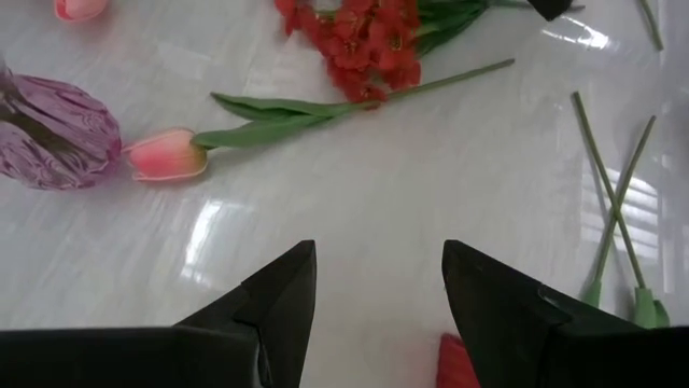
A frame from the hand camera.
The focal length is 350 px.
The move from the leaf at pixel (264, 133) to the green stem at pixel (577, 96) in camera left/right, up/down and forward/back is 0.283 m right, 0.054 m up and 0.094 m forward.
the location of the green stem at pixel (577, 96) relative to the red tulip at pixel (166, 160), in camera left/right, up/down, forward/back: 0.335 m right, 0.076 m up and 0.128 m forward
The side of the image the vase at pixel (60, 143) must move toward to reach the red tulip at pixel (166, 160) is the right.
